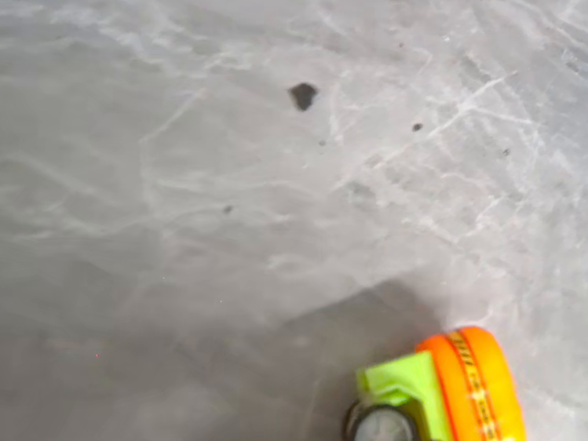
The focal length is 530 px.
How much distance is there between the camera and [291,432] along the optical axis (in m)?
0.128

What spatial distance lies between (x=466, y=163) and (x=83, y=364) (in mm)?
101

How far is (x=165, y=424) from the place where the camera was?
126 mm

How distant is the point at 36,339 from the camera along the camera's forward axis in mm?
125

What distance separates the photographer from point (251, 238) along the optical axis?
0.133 metres

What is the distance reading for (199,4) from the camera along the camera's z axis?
139 mm

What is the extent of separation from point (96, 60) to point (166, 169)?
0.094 ft

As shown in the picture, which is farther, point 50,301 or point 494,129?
point 494,129

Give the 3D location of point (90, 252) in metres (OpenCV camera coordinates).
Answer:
(-0.041, 0.006, 0.128)

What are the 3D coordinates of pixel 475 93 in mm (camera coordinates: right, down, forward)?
(54, -35, 147)

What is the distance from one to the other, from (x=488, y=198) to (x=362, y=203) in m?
0.038

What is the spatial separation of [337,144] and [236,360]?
5.4 centimetres

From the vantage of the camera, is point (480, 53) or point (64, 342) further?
point (480, 53)

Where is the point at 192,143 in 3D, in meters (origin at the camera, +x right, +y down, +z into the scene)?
(-0.022, -0.018, 0.134)

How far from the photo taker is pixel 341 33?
144 millimetres

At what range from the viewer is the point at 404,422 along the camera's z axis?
0.346 feet

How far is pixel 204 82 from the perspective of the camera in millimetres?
137

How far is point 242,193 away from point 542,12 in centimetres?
11.0

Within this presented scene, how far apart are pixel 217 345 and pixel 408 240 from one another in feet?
0.169

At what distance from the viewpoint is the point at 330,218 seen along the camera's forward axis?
13.6 centimetres
